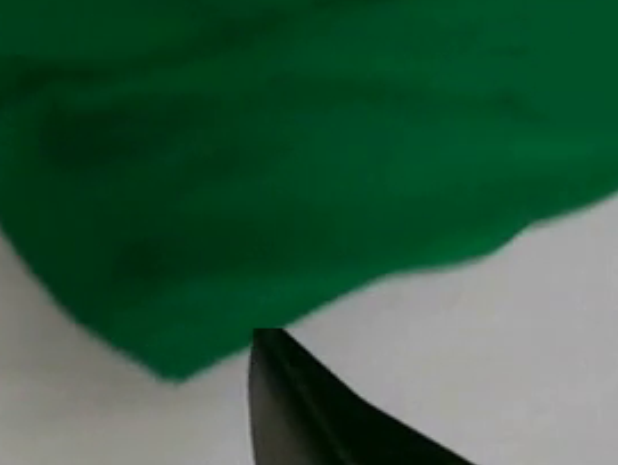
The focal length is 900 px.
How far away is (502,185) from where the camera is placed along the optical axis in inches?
8.87

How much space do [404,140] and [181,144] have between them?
0.052 m

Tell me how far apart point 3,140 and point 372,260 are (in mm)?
96

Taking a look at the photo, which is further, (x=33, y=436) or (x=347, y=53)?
(x=33, y=436)

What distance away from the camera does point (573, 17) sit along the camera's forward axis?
0.209 meters

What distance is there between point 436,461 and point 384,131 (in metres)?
0.130

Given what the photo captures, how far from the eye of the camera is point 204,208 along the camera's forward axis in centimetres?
22.0

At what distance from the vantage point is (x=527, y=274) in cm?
25.3

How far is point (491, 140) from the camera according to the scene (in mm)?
219

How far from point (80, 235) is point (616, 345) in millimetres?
154

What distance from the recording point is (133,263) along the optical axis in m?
0.224

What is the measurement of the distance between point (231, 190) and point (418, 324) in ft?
0.235

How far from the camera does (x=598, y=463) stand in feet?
0.973

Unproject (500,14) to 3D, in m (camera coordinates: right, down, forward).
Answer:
(0.040, -0.047, 0.205)

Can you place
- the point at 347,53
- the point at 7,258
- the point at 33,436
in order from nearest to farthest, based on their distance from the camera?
the point at 347,53
the point at 7,258
the point at 33,436

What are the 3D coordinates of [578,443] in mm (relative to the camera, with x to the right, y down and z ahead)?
(80, 64, 290)

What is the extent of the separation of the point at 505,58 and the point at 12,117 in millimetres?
112

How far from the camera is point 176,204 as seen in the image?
219 mm

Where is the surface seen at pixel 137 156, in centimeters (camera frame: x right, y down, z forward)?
(-4.1, -1.8, 21.1)

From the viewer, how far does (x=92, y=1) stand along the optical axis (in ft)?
0.631

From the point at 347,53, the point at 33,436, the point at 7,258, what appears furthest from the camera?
the point at 33,436

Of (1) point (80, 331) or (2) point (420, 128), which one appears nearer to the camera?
(2) point (420, 128)

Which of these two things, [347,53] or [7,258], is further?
[7,258]
